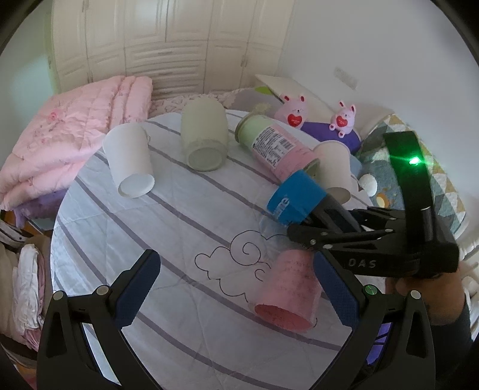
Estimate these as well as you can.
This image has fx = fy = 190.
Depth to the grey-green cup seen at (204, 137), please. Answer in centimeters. 23.3 cm.
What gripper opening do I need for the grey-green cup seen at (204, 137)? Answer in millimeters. 70 mm.
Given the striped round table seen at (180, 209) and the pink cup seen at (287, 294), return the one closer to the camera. The pink cup.
